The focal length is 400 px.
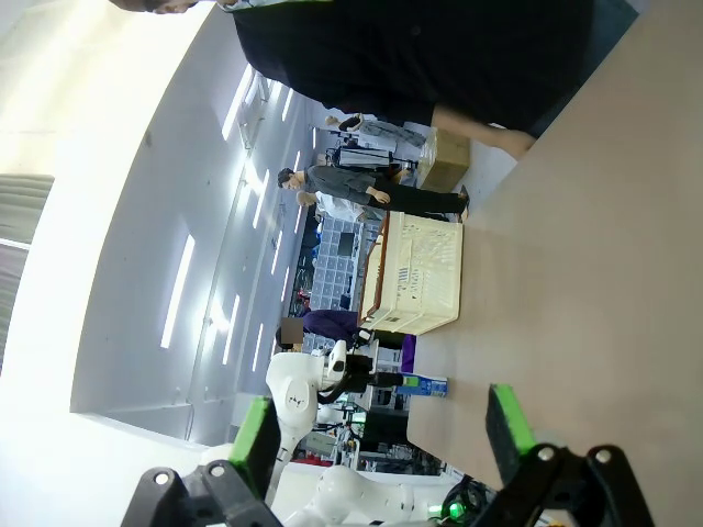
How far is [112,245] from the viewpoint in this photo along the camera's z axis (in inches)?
83.56

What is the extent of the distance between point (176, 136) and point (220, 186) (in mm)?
1068

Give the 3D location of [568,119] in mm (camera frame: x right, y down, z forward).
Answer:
(338, -239, 523)

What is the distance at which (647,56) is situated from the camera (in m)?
0.322

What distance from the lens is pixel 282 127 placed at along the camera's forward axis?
507.3 centimetres

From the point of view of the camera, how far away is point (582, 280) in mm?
459

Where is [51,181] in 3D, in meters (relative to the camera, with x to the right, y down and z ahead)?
(-2.081, -0.624, 2.121)

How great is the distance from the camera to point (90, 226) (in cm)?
202.3

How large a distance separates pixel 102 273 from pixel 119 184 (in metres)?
0.550

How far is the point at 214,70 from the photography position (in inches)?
115.28

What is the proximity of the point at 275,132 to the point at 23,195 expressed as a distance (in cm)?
331.8

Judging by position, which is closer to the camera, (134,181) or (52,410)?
(52,410)

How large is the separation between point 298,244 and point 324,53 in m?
5.197

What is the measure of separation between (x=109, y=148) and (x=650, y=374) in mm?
2761

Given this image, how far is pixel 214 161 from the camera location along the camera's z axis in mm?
3416

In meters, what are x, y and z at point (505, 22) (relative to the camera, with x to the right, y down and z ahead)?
(0.272, -0.442, 0.567)

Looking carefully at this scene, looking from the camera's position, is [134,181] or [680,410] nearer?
[680,410]

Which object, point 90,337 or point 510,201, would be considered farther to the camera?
point 90,337

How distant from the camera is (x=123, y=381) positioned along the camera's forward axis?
2.372 metres

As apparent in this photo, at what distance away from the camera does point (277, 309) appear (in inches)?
226.81

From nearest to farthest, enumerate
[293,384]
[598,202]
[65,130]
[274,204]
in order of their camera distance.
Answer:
[598,202] → [293,384] → [65,130] → [274,204]

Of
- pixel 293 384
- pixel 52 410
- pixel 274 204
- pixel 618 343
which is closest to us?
pixel 618 343

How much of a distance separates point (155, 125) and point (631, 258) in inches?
106.11
